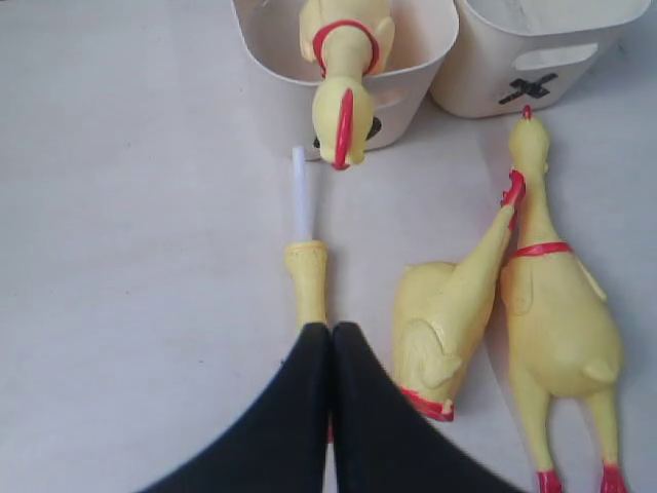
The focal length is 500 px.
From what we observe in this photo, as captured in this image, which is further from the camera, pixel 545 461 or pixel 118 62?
pixel 118 62

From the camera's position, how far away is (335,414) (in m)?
0.10

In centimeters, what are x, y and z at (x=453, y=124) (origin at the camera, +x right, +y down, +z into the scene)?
(13.7, -10.7, 54.7)

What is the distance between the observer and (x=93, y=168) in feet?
1.64

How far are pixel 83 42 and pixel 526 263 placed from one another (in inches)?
19.99

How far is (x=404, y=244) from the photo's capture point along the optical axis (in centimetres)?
49.0

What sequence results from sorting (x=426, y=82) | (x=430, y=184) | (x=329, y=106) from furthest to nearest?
(x=430, y=184)
(x=426, y=82)
(x=329, y=106)

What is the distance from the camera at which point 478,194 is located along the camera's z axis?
0.52 meters

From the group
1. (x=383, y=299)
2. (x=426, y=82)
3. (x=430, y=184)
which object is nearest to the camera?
(x=426, y=82)

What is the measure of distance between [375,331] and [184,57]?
1.176 ft

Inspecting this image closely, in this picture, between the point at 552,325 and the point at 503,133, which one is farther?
the point at 503,133

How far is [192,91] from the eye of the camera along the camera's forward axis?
0.54m

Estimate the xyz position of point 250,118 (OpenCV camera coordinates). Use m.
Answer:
(-0.080, -0.111, 0.534)

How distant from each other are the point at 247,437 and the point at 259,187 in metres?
0.44

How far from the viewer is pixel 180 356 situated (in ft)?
1.43

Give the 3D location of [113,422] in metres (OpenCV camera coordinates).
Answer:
(-0.173, 0.162, 0.415)

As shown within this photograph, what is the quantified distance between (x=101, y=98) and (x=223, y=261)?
0.22m

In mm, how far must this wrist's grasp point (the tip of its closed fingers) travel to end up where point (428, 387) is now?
277

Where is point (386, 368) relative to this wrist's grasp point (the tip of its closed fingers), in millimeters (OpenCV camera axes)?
(51, 95, 326)

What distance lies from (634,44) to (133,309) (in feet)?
2.06

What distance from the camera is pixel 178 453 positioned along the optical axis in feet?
1.34

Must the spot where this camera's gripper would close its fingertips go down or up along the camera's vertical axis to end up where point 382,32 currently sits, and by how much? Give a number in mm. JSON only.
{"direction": "up", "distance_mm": 186}

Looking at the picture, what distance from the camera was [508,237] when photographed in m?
0.45

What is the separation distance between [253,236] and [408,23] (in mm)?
249

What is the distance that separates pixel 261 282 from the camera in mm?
467

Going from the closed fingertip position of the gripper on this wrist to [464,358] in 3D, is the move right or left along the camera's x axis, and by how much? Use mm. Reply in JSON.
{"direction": "right", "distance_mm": 103}

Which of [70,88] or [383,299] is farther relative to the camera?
[70,88]
